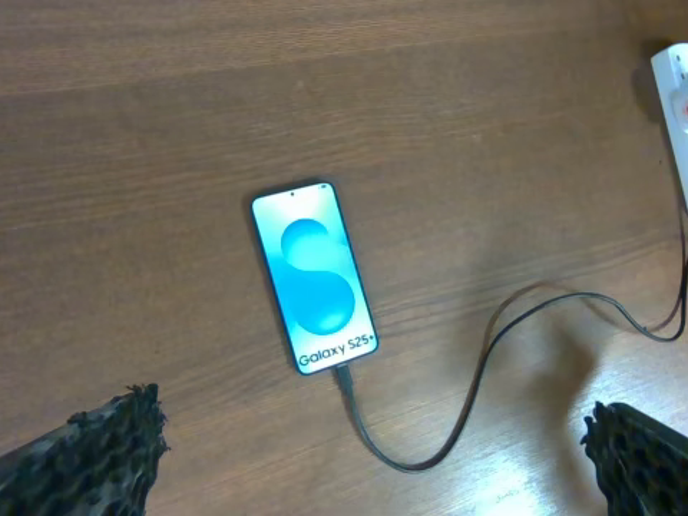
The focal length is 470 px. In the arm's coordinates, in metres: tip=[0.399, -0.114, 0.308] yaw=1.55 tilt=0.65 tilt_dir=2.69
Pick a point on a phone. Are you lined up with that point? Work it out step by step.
Phone: at (321, 301)
Spot straight below the gripper: (270, 341)
Error right in the picture ≈ 0.041 m
Error up in the picture ≈ 0.034 m
Picture right, in the arm's axes = (cos(yaw), sin(yaw)) = (cos(1.55), sin(1.55)) = (0.021, 1.000)
Picture up, in the arm's axes = (-sin(yaw), cos(yaw)) = (-1.000, 0.021)
Move = error right * picture right + error up * picture up = 0.041 * (0.021, 1.000) + 0.034 * (-1.000, 0.021) = (-0.033, 0.042) m
New position = tip + move = (0.399, -0.114) + (-0.033, 0.042) = (0.366, -0.072) m
Length of the move = sqrt((-0.033)^2 + 0.042^2) = 0.053 m
Lined up (within 0.02 m)? 0.053 >= 0.02, so no
